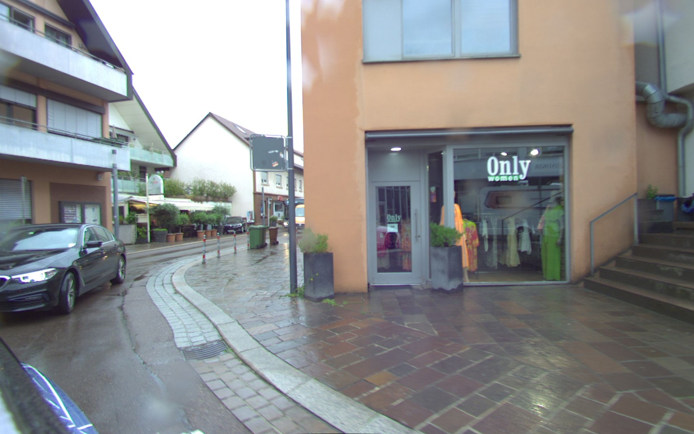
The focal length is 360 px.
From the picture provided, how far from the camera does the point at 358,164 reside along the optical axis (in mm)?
6597

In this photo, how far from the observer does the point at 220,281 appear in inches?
536

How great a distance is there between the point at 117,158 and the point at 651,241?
19.5 m

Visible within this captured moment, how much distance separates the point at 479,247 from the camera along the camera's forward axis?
7714mm

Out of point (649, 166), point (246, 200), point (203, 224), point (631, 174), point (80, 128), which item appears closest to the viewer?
point (631, 174)

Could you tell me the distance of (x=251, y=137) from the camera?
6536 mm

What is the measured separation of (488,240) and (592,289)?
96.7 inches

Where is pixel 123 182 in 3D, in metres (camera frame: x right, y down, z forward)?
(-19.70, -2.90, 32.60)

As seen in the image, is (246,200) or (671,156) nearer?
(671,156)

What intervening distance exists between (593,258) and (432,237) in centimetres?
286

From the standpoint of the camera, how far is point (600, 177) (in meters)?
6.42

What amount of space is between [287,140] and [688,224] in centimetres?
681

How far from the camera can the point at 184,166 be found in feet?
116

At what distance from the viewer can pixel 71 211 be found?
646 inches

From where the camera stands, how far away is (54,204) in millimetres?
15675

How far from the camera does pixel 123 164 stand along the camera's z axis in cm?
1734

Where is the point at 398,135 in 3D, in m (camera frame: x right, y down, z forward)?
(1.06, -1.47, 6.77)

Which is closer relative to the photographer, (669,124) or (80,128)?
(669,124)

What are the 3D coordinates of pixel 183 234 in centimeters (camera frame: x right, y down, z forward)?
(-1121, 129, 2561)

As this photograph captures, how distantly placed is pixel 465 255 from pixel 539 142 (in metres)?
2.45

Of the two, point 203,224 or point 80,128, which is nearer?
point 80,128

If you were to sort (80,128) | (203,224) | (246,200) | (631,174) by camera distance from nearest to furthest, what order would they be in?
1. (631,174)
2. (80,128)
3. (203,224)
4. (246,200)

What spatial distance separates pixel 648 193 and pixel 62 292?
411 inches
